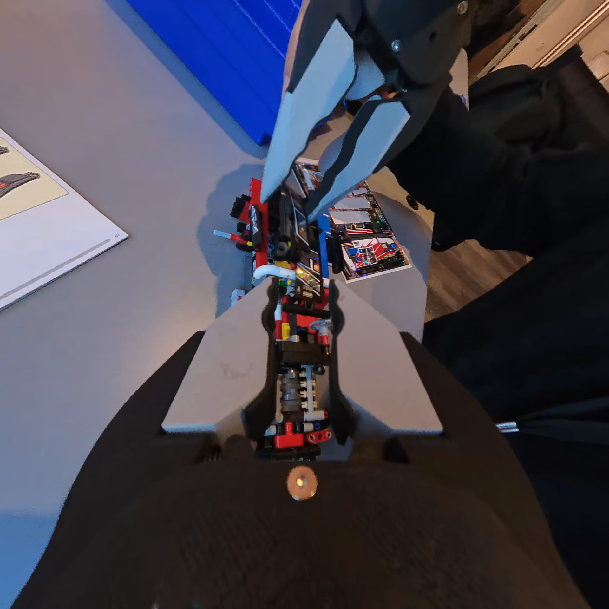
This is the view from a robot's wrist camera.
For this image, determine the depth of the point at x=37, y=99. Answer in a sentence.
That's 21.5 centimetres.
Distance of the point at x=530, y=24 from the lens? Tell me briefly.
Approximately 360.2 centimetres.
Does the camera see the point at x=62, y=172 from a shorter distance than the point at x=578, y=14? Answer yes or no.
Yes
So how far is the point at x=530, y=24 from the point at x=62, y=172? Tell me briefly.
Around 613.8 centimetres, point to point.
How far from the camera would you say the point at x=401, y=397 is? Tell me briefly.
7.1 centimetres.
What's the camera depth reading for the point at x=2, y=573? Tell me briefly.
Approximately 12.3 centimetres.
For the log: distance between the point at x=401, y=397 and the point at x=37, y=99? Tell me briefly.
Estimated: 35.1 centimetres.
